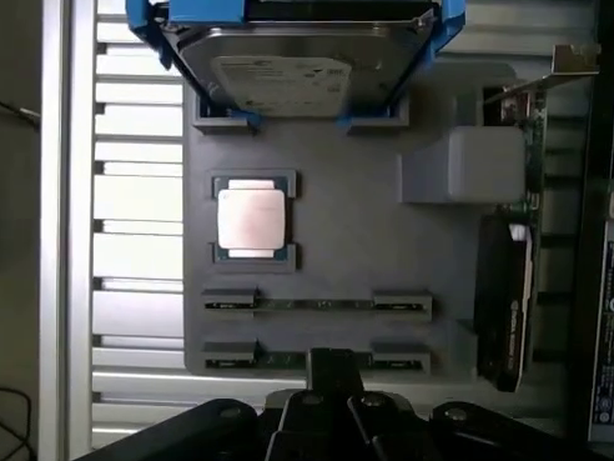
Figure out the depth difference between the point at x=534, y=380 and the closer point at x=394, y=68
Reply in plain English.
About 4.7 in further away.

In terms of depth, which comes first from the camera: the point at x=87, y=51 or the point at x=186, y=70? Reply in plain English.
the point at x=186, y=70

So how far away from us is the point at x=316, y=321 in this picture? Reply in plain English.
Around 12.9 in.

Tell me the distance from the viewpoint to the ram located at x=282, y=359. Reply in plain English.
About 12.9 in from the camera.

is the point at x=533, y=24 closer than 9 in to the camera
No

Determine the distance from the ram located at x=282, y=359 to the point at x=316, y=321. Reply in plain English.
It's about 1.3 in.

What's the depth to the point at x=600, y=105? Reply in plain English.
12.2 in.

